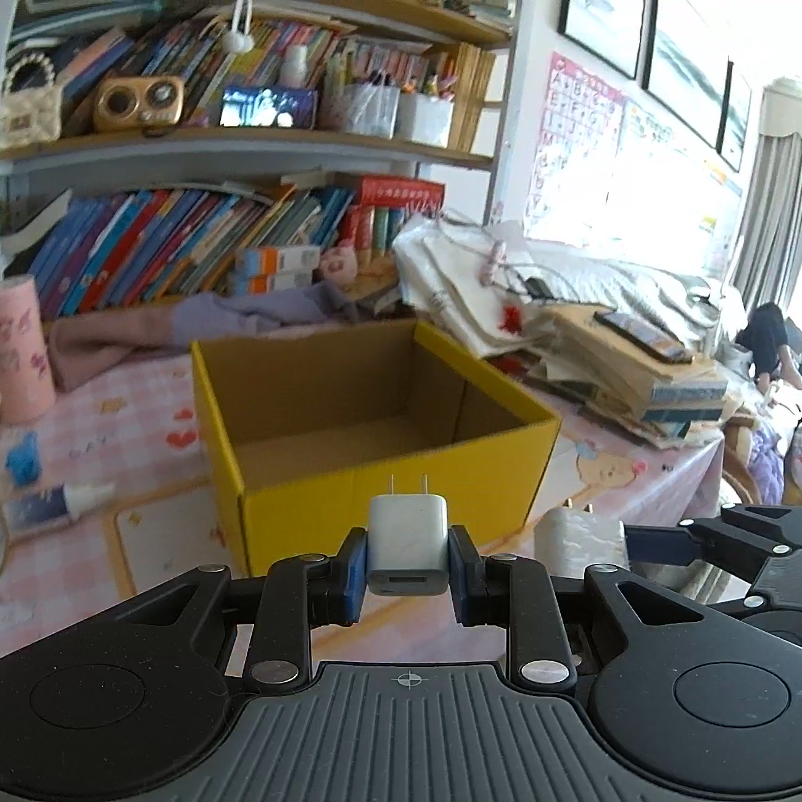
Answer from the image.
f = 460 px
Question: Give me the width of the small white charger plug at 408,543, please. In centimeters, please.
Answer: Probably around 2 centimeters.

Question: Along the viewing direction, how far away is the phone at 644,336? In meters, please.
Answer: The camera is 0.59 meters from the phone at 644,336.

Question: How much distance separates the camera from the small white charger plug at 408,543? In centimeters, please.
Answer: It's about 13 centimeters away.

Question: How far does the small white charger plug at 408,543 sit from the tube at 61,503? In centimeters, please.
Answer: It's about 32 centimeters.

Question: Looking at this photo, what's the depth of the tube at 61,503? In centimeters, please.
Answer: Around 29 centimeters.

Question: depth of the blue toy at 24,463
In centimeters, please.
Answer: It's 29 centimeters away.

